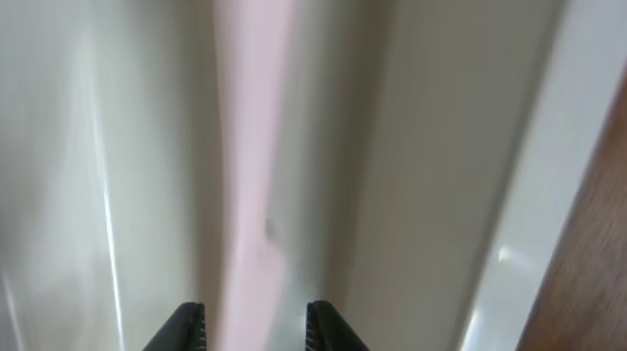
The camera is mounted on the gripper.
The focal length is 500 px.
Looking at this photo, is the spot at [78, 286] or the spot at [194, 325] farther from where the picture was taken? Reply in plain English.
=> The spot at [78, 286] is further away.
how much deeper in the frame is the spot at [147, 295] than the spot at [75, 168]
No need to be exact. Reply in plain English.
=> 3 cm, approximately.
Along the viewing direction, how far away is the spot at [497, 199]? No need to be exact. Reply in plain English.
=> It's 14 cm away.
